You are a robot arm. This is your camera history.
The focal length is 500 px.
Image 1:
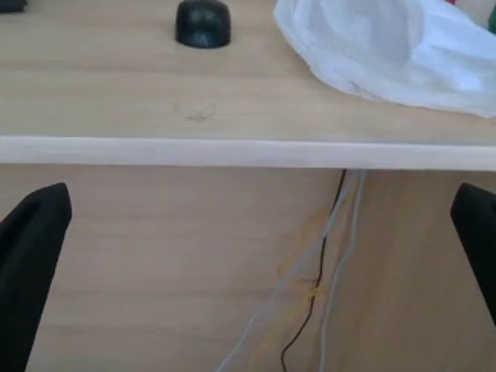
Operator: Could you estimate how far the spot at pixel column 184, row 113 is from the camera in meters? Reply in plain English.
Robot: From the viewpoint of this photo, the spot at pixel column 184, row 113 is 0.337 m away.
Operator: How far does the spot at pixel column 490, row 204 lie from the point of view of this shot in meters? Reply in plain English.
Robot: The spot at pixel column 490, row 204 sits 0.124 m from the camera.
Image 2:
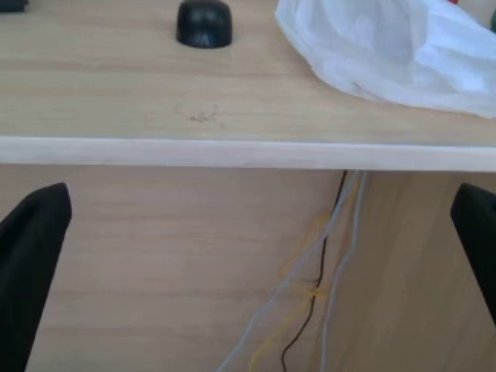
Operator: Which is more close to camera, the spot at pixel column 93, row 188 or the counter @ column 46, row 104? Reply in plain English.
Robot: Of the spot at pixel column 93, row 188 and the counter @ column 46, row 104, the one in front from the camera's view is the counter @ column 46, row 104.
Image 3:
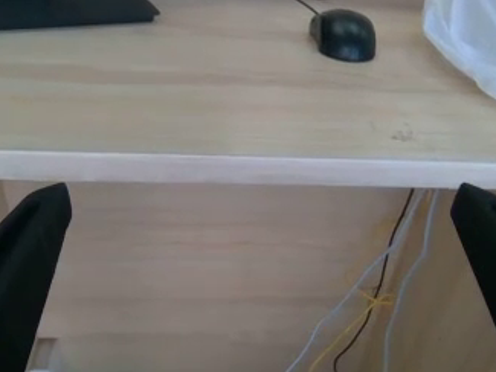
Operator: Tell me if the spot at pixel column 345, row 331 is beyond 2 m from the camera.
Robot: no
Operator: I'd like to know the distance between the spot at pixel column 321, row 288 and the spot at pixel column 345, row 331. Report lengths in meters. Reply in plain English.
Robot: In the real scene, the spot at pixel column 321, row 288 and the spot at pixel column 345, row 331 are separated by 0.139 m, point to point.
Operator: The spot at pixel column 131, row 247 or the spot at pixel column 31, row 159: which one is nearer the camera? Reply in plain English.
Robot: From the camera's viewpoint, the closer of the spot at pixel column 131, row 247 and the spot at pixel column 31, row 159 is the spot at pixel column 31, row 159.
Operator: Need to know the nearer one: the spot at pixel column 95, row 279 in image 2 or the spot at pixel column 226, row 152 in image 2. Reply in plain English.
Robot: Comparing the spot at pixel column 95, row 279 in image 2 and the spot at pixel column 226, row 152 in image 2, the smaller distance from the camera belongs to the spot at pixel column 226, row 152 in image 2.
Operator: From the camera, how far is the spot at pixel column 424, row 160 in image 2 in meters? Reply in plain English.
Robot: The photo places the spot at pixel column 424, row 160 in image 2 at a depth of 0.335 m.
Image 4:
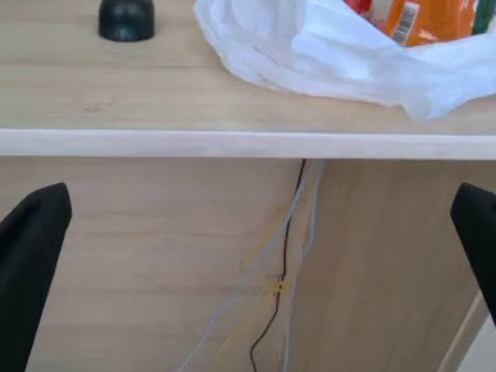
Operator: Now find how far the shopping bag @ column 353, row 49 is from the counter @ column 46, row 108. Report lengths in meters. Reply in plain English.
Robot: The direct distance between the counter @ column 46, row 108 and the shopping bag @ column 353, row 49 works out to 0.200 m.
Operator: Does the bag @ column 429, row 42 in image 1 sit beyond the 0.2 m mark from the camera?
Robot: yes
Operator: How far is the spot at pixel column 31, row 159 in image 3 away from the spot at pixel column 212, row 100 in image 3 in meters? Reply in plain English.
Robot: The estimated distance from the spot at pixel column 212, row 100 in image 3 to the spot at pixel column 31, row 159 in image 3 is 0.133 m.
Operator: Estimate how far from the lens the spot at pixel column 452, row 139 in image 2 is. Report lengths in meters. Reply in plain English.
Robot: The camera is separated from the spot at pixel column 452, row 139 in image 2 by 0.339 m.
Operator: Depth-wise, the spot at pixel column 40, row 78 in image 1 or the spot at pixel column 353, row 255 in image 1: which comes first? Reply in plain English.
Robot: For the spot at pixel column 40, row 78 in image 1 versus the spot at pixel column 353, row 255 in image 1, closer to the camera is the spot at pixel column 40, row 78 in image 1.
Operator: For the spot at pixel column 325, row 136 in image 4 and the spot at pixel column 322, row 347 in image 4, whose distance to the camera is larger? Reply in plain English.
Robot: Between the spot at pixel column 325, row 136 in image 4 and the spot at pixel column 322, row 347 in image 4, the more distant from the lens is the spot at pixel column 322, row 347 in image 4.
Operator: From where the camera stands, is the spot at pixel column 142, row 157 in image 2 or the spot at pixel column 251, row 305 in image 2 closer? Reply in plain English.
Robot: Of the two, the spot at pixel column 142, row 157 in image 2 and the spot at pixel column 251, row 305 in image 2, the one nearest the camera is the spot at pixel column 142, row 157 in image 2.
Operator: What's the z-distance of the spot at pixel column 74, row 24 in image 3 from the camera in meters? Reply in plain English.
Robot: Relative to the camera, the spot at pixel column 74, row 24 in image 3 sits at a depth of 0.454 m.
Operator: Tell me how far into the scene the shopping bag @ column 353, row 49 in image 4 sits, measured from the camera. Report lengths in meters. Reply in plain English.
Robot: Relative to the camera, the shopping bag @ column 353, row 49 in image 4 sits at a depth of 0.300 m.
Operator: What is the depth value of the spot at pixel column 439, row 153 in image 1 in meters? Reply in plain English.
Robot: Along the camera's viewing axis, the spot at pixel column 439, row 153 in image 1 is 0.335 m out.
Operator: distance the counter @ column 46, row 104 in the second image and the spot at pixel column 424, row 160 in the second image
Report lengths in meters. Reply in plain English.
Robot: The real-world distance between the counter @ column 46, row 104 in the second image and the spot at pixel column 424, row 160 in the second image is approximately 0.255 m.
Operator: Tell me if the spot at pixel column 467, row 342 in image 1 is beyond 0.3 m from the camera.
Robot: yes
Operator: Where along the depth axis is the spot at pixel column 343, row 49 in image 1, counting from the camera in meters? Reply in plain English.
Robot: Looking through the camera, the spot at pixel column 343, row 49 in image 1 is about 0.374 m away.
